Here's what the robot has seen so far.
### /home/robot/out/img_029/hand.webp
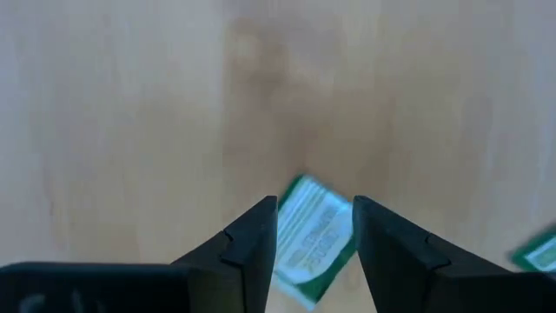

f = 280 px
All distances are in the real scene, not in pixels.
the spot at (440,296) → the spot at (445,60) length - 8.6 cm.
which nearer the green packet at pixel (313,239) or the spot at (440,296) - The spot at (440,296).
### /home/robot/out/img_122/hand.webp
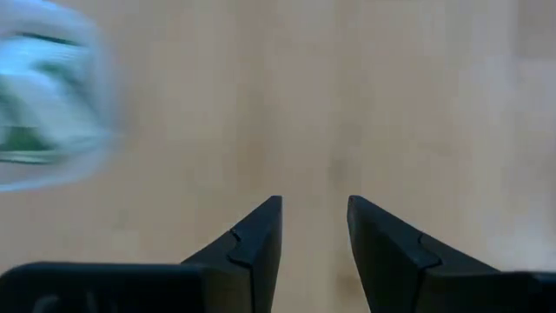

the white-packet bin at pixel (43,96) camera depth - 16.4 cm.
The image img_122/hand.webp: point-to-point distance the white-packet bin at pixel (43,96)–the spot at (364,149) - 20.8 cm.
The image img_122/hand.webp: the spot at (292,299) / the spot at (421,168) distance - 14.0 cm.
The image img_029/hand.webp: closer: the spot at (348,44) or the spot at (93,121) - The spot at (348,44).
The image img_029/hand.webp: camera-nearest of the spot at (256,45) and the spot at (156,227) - The spot at (256,45).
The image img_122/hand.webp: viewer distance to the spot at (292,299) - 21.2 cm.
